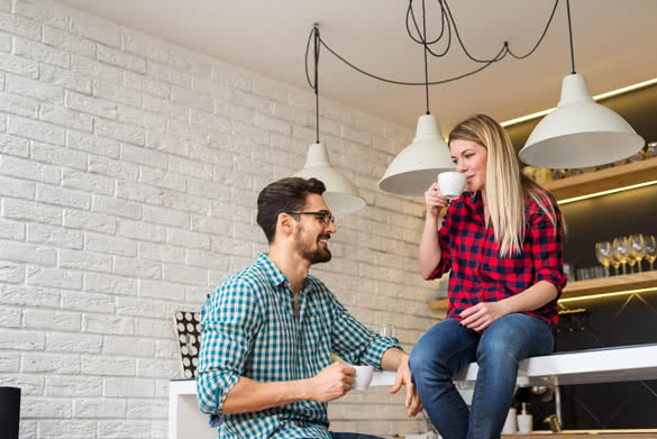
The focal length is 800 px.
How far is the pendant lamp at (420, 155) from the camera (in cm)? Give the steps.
Edges: (435, 116), (387, 192)
True size ≈ 30.3 cm
Size in the image = sqrt((435 - 387)^2 + (192 - 116)^2) = 90 px
Depth = focal length * true size / size in the image = 800 * 30.3 / 90 = 269.3 cm
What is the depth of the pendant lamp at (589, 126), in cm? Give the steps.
Edges: (563, 78), (636, 154)
True size ≈ 33.0 cm
Size in the image = sqrt((636 - 563)^2 + (154 - 78)^2) = 105 px
Depth = focal length * true size / size in the image = 800 * 33.0 / 105 = 251.4 cm
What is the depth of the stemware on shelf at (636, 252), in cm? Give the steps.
Edges: (634, 234), (641, 272)
True size ≈ 17.6 cm
Size in the image = sqrt((641 - 634)^2 + (272 - 234)^2) = 39 px
Depth = focal length * true size / size in the image = 800 * 17.6 / 39 = 361.0 cm
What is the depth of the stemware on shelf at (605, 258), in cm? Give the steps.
Edges: (601, 242), (614, 274)
True size ≈ 16.9 cm
Size in the image = sqrt((614 - 601)^2 + (274 - 242)^2) = 35 px
Depth = focal length * true size / size in the image = 800 * 16.9 / 35 = 386.3 cm
